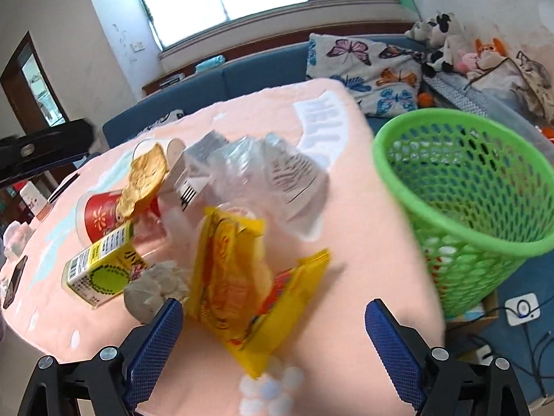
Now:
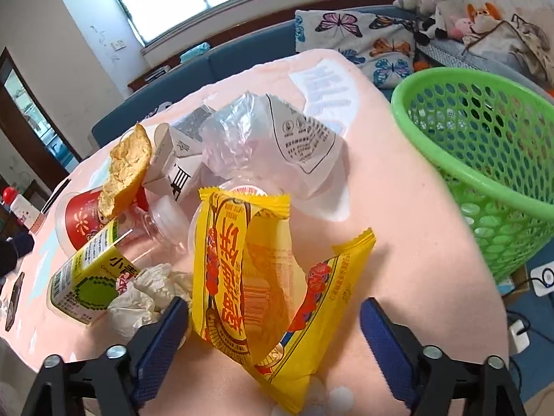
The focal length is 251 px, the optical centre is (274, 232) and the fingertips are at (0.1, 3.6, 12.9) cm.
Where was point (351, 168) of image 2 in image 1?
[329, 198]
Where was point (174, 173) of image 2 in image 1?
[184, 189]
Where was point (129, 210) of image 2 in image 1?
[143, 214]
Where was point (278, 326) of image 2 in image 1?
[250, 310]
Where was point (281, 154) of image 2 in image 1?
[269, 186]
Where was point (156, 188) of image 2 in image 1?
[168, 199]
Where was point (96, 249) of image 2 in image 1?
[114, 243]
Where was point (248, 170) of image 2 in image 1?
[242, 196]
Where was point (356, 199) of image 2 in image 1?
[327, 225]
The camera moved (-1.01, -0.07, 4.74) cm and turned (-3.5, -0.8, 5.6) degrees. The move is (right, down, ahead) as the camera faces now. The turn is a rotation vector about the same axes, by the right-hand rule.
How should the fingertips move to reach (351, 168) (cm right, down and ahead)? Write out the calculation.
Match in image 1: (329, 198)
Lens distortion: too large to triangulate
Depth ≈ 19.4 cm
Right of the camera ≈ 6.4 cm
Down from the camera ≈ -5.3 cm
From the fingertips = (right, down, depth) − fingertips = (6.4, -5.3, 19.4) − (0.1, 3.6, 12.9) = (6.3, -8.9, 6.5) cm
Would closing now pinch that exact spot? no
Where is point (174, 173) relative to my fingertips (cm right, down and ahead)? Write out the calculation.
Match in image 1: (184, 189)
Lens distortion: small
Corrected for the turn = (184, 189) rotated by (3.5, 0.8, -5.6) degrees = (182, 182)
Disparity in y = 182 − 173 = 9 px, too small to triangulate
Depth ≈ 19.6 cm
Right of the camera ≈ -8.4 cm
Down from the camera ≈ -5.0 cm
From the fingertips = (right, down, depth) − fingertips = (-8.4, -5.0, 19.6) − (0.1, 3.6, 12.9) = (-8.5, -8.6, 6.7) cm
Would closing now pinch that exact spot? no
